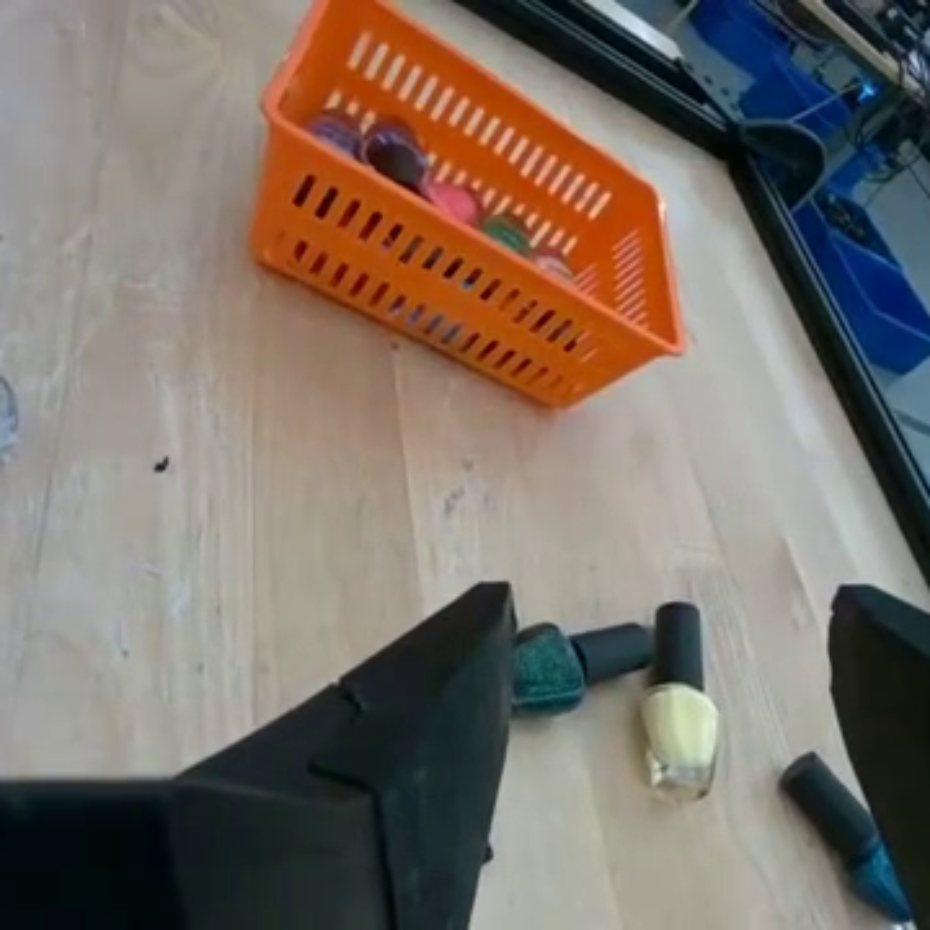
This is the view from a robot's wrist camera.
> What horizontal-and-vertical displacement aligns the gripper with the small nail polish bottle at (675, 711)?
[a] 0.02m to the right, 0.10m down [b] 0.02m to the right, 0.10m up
[a]
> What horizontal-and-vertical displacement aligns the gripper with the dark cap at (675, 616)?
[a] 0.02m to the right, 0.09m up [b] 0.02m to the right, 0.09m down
[b]
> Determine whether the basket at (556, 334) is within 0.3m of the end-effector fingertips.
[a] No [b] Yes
[b]
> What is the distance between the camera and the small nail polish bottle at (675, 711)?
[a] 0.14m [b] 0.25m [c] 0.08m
[b]
